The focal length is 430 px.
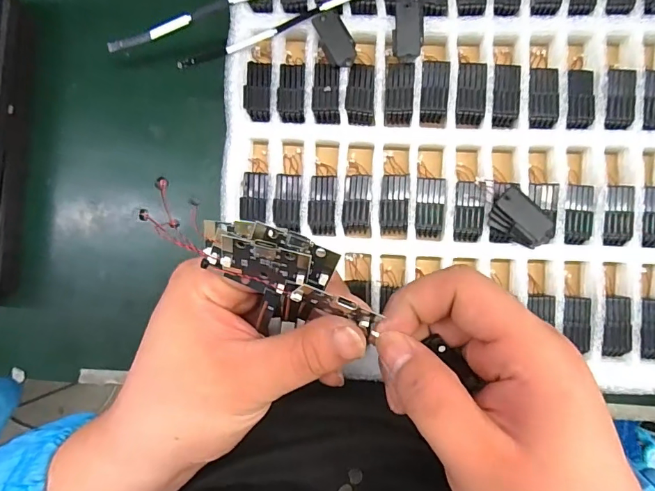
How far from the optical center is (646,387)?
0.281m

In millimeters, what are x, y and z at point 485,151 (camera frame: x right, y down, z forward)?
(110, -65, 301)

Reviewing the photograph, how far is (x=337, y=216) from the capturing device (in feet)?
0.991

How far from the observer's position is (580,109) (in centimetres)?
29.5

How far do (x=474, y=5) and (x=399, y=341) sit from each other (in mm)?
255

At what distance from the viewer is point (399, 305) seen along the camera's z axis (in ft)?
0.574

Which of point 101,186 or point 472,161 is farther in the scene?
point 101,186

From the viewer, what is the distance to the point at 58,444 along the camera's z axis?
213mm

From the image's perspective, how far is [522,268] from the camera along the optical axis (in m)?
0.294

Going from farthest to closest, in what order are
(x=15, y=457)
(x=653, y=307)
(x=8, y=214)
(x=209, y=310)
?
(x=8, y=214) > (x=653, y=307) > (x=15, y=457) > (x=209, y=310)

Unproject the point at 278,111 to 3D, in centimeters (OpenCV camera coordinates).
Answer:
(-3.5, -9.5, 30.7)

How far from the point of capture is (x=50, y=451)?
209mm

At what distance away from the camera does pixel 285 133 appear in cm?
30.8

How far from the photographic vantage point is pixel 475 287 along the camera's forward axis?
165mm

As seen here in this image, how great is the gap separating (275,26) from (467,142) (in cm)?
16.1

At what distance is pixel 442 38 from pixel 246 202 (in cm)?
18.1

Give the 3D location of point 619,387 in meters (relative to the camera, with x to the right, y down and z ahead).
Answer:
(0.194, 0.094, 0.284)

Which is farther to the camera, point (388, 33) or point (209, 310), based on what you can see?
point (388, 33)

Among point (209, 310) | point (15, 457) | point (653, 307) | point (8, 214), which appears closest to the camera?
point (209, 310)

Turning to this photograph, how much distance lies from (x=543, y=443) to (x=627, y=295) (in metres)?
0.194

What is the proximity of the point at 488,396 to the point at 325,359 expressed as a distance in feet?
0.215

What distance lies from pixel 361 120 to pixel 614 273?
0.688 feet

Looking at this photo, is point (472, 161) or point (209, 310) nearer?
point (209, 310)
